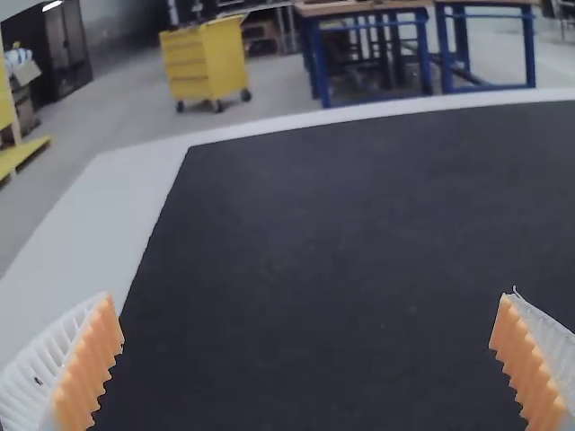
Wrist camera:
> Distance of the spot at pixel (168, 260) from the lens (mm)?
~569 millimetres
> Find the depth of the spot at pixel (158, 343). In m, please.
~0.433 metres
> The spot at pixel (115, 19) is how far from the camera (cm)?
~789.0 centimetres
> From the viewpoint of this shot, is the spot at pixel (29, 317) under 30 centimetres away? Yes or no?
no
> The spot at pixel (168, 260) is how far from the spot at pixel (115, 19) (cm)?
~900.1 centimetres
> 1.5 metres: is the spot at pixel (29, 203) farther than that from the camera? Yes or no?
yes
